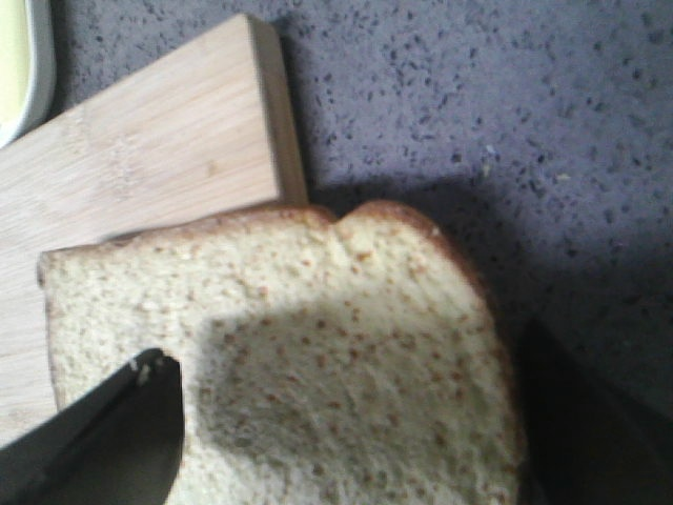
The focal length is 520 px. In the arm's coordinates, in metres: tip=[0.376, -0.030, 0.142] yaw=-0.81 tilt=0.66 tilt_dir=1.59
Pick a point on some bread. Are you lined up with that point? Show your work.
Bread: pixel (317, 359)
Going straight down, the gripper lands at: (346, 382)
Error right in the image ≈ -0.008 m
Error up in the image ≈ 0.005 m
Image right, in the arm's axes = (cos(yaw), sin(yaw)) = (cos(-0.81), sin(-0.81)) = (0.689, -0.724)
Image up, in the arm's axes = (-sin(yaw), cos(yaw)) = (0.724, 0.689)
Move = error right * image right + error up * image up = -0.008 * (0.689, -0.724) + 0.005 * (0.724, 0.689) = (-0.002, 0.009) m
New position = tip + move = (0.376, -0.030) + (-0.002, 0.009) = (0.374, -0.021) m
Length of the move = sqrt((-0.002)^2 + 0.009^2) = 0.009 m
Lined up (within 0.02 m)? 0.009 < 0.02, so yes
